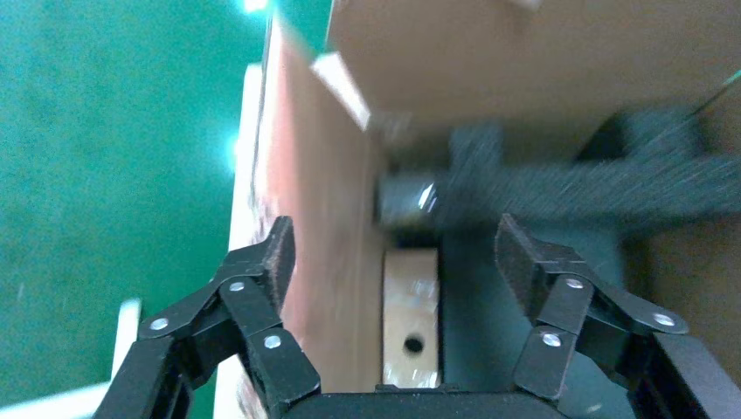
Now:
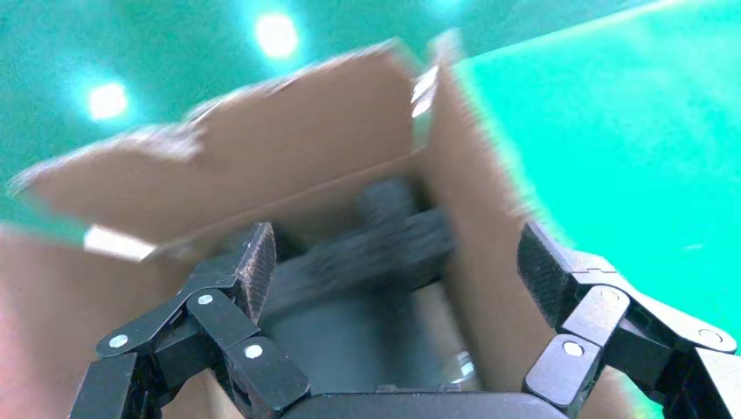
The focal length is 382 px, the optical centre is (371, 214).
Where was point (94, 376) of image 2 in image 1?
on the gripper
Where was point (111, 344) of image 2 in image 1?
on the gripper
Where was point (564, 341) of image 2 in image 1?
on the gripper
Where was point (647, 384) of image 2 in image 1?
on the gripper
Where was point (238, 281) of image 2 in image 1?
on the gripper
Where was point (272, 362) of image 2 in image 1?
on the gripper
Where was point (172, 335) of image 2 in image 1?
on the gripper
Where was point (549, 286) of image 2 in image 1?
on the gripper
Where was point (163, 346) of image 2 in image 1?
on the gripper
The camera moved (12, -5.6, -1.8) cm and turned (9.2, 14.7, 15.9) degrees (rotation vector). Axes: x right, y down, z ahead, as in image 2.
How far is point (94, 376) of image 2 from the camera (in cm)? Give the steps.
In image 1: it moves with the camera, so can't triangulate
Depth by eye ~ 8.1 cm
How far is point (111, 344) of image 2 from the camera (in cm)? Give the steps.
In image 1: it moves with the camera, so can't triangulate
Depth by eye ~ 9.2 cm
